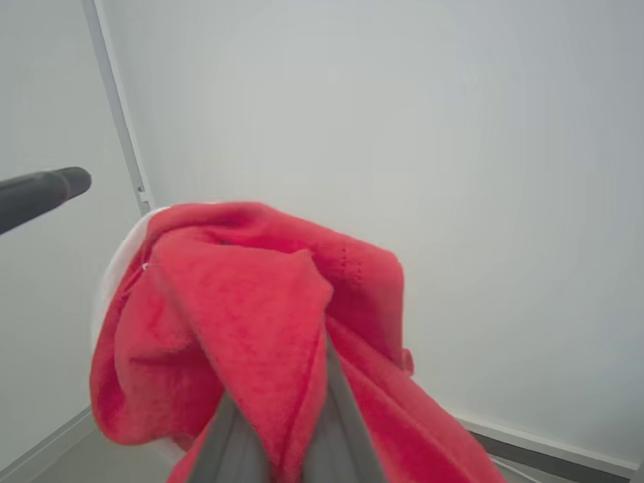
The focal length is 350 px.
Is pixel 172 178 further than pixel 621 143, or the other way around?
pixel 172 178

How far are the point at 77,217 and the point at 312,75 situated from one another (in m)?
0.529

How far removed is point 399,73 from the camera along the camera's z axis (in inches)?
18.87

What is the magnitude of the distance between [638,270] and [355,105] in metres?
0.414

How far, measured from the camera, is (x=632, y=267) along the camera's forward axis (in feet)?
1.481

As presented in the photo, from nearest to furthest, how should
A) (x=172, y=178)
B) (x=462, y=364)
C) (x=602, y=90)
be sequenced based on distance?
1. (x=602, y=90)
2. (x=462, y=364)
3. (x=172, y=178)

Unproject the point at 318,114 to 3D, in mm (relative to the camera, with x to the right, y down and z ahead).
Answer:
(-7, -200, 549)

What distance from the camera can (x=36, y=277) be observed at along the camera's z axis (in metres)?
0.589

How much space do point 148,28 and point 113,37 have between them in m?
0.107

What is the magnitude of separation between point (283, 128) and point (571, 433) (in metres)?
0.670

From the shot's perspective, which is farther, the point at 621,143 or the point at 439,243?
the point at 439,243

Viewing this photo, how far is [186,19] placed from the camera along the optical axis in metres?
0.581

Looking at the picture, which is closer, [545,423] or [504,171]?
[504,171]

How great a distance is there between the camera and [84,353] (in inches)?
27.16

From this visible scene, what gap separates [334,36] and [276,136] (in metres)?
0.176

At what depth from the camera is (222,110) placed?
62.0 cm

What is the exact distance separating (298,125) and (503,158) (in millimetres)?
299

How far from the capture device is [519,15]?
40.6cm

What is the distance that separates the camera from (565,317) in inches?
20.02

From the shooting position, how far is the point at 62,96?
0.596m

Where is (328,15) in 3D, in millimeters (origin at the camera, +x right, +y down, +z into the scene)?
(8, -318, 488)

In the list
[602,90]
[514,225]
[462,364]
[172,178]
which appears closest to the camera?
[602,90]

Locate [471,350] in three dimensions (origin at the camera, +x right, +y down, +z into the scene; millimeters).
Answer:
(241, 178, 592)
